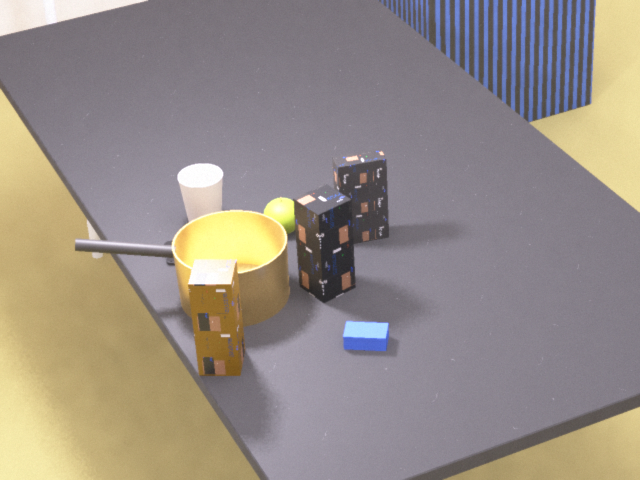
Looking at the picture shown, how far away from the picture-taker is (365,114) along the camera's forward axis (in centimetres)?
336.8

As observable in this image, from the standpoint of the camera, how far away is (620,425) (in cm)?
344.2

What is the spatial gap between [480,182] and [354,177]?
1.125 feet

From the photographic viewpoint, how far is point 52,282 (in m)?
4.008

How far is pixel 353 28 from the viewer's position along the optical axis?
12.170 feet

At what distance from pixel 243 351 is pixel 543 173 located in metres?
0.787

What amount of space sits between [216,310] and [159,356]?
1.180 metres

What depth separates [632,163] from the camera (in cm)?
433.5

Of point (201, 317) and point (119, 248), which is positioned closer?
point (201, 317)

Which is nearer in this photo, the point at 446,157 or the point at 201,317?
the point at 201,317

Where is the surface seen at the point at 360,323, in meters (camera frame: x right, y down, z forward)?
(0.069, 0.141, 2.711)

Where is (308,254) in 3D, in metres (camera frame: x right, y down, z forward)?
(-0.020, 0.025, 2.786)

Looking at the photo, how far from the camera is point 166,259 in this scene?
2.939m

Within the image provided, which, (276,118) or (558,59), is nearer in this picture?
(276,118)

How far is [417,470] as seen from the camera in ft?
7.997

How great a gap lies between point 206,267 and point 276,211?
0.396 metres

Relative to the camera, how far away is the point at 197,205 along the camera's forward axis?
296.9 cm

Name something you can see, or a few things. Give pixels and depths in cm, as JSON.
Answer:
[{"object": "block", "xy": [366, 336], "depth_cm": 267.9}, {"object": "pot", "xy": [223, 242], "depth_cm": 289.5}]
